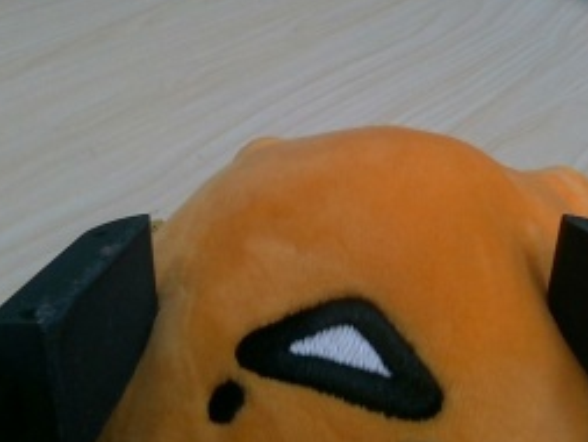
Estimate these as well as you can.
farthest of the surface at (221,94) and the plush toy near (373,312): the surface at (221,94)
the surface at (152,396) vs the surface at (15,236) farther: the surface at (15,236)
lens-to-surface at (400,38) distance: 33.9cm
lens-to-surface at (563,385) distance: 8.6cm
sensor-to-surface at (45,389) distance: 6.4cm
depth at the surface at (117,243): 8.3cm
